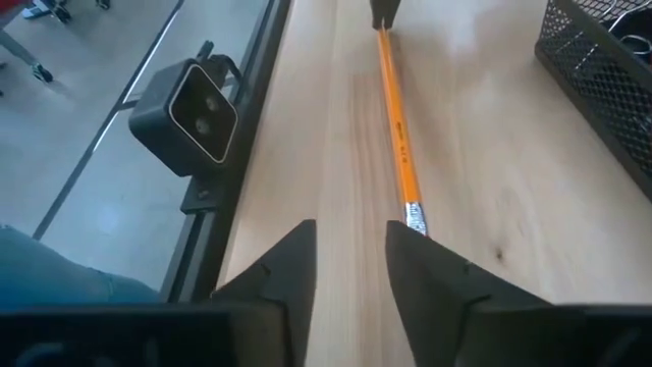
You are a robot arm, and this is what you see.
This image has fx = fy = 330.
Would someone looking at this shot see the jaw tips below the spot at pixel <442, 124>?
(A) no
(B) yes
(B) yes
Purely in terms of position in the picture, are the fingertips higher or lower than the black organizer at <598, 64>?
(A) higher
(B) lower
(B) lower
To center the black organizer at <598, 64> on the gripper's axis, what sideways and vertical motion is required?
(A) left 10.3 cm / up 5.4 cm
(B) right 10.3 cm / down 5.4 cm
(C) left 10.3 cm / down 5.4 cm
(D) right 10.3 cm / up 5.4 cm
(D) right 10.3 cm / up 5.4 cm
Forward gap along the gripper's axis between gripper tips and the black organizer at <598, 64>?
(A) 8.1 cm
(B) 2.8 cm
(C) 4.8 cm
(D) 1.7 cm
(C) 4.8 cm
